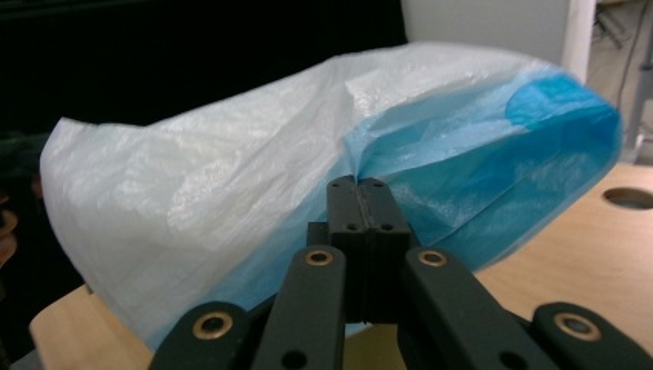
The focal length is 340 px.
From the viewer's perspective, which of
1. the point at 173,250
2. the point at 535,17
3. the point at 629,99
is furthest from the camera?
the point at 629,99

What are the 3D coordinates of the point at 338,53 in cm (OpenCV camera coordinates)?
(5.7, -60.8, 155.0)

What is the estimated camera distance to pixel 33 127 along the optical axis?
893 mm

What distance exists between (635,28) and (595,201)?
4188mm

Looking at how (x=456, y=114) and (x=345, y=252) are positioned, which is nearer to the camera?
(x=345, y=252)

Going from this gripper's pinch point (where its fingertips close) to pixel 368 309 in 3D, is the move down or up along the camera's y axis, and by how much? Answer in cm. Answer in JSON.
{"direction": "down", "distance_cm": 2.4}

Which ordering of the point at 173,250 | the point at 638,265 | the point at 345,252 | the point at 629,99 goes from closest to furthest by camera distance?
1. the point at 345,252
2. the point at 173,250
3. the point at 638,265
4. the point at 629,99

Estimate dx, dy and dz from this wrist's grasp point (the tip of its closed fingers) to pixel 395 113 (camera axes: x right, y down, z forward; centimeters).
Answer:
(1.8, -3.4, 1.6)

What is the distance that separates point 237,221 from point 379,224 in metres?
0.054

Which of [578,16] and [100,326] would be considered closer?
[100,326]

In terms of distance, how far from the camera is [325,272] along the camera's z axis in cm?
6.5

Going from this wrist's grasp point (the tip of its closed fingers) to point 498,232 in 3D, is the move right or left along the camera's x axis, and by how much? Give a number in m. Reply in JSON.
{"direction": "right", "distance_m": 0.051}

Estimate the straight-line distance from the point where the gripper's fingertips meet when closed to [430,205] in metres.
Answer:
0.028

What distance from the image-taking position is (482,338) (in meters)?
0.048

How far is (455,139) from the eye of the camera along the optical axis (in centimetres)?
11.6

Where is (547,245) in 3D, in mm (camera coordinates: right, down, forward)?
(229, 63, 343)

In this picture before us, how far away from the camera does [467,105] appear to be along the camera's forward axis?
130 mm

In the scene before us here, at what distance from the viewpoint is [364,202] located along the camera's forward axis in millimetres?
93

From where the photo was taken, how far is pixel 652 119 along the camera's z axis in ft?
5.683

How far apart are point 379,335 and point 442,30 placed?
172.8cm

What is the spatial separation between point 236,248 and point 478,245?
8.3cm

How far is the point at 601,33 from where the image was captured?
3.186m

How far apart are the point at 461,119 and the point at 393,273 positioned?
0.074 metres

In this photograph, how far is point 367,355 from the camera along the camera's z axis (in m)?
0.279

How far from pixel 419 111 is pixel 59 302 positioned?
540mm

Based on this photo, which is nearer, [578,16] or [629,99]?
[578,16]

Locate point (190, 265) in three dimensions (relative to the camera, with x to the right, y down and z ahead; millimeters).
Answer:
(-46, 28, 113)
